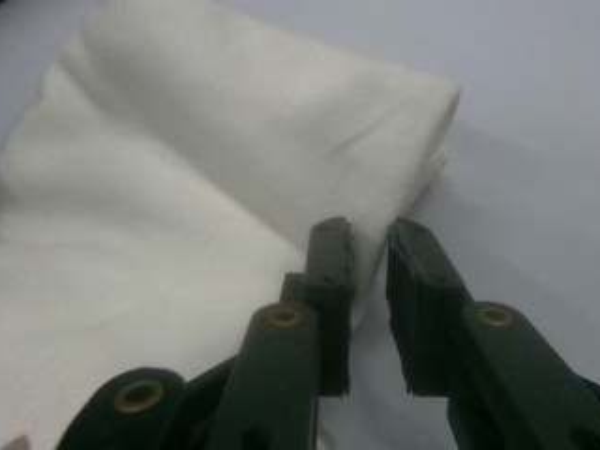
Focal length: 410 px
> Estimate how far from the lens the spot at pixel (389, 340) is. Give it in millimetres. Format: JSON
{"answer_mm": 118}
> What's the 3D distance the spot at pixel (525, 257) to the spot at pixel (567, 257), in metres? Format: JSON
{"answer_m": 0.012}
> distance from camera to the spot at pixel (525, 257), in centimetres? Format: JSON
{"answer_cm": 12.0}
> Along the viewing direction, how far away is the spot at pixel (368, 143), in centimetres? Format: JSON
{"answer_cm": 9.5}
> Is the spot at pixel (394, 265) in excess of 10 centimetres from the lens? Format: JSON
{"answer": false}
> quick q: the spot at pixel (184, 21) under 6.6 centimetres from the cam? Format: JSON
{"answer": false}
